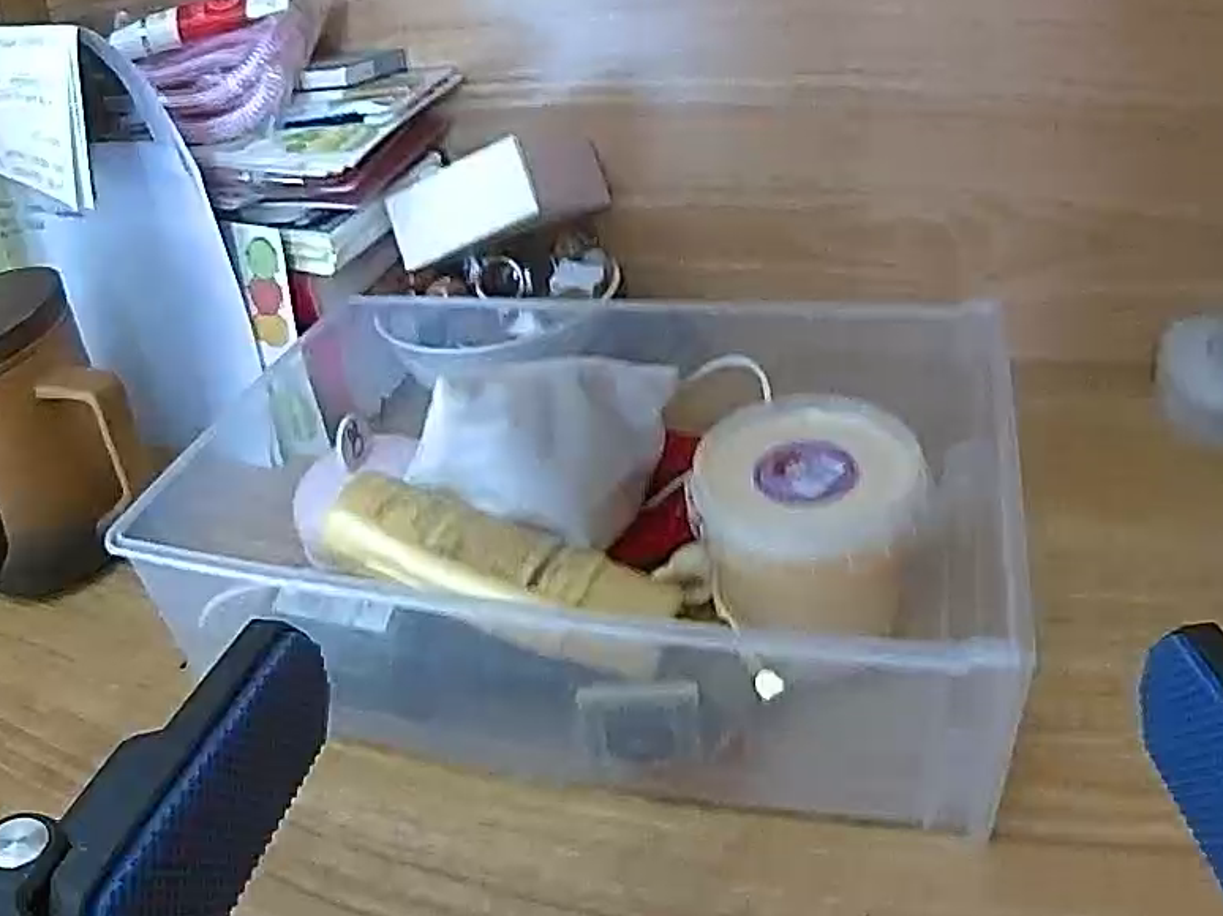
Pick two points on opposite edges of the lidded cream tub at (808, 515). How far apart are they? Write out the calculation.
Physical size ≈ 6.4 cm
Edge pixels: (690, 510), (930, 517)
Size in the image = sqrt((930 - 690)^2 + (517 - 510)^2) = 240 px
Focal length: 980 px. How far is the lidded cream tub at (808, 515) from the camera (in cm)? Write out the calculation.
Distance from the camera = focal length * physical size / size in the image = 980 * 6.4 / 240 = 26.1 cm
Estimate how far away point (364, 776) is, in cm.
26.2
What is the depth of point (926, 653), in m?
0.20
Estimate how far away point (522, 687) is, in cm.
23.3
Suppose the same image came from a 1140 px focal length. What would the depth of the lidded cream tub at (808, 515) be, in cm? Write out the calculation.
Distance from the camera = focal length * physical size / size in the image = 1140 * 6.4 / 240 = 30.4 cm
